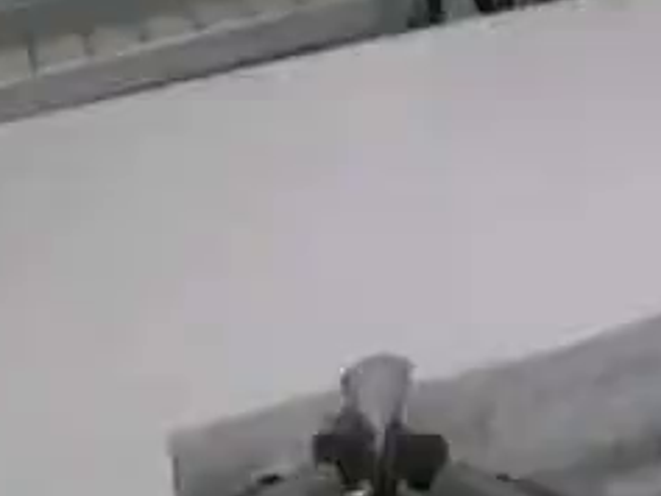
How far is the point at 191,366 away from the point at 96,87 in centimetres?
65.9

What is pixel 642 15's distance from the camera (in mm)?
597

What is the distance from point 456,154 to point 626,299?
0.485ft

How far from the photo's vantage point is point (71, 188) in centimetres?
47.7

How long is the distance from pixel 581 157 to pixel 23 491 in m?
0.278

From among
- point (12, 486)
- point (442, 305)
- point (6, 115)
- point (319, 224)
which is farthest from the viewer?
point (6, 115)

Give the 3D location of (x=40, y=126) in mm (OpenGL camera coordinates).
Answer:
(-182, 76, -574)

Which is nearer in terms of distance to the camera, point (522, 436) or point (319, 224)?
point (522, 436)

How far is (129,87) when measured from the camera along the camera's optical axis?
924mm

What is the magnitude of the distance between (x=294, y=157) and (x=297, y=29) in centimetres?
53.3

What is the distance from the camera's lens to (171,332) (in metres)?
0.340

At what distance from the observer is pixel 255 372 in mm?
310

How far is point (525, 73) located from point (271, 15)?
484 mm

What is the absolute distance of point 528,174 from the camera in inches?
16.31

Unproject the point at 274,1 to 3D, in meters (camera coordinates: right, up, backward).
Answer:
(-0.064, 0.282, -1.043)

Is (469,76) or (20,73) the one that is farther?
(20,73)

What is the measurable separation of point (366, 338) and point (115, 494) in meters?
0.099

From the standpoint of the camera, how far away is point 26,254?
41.4 cm

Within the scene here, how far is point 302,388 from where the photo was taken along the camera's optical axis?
29.8 cm

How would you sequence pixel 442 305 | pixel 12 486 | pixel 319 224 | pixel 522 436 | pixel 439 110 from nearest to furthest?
pixel 522 436
pixel 12 486
pixel 442 305
pixel 319 224
pixel 439 110

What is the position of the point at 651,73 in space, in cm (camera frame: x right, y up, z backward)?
(17.5, 9.5, -50.1)

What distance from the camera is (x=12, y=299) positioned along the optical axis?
0.379m

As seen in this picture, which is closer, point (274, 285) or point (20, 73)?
point (274, 285)
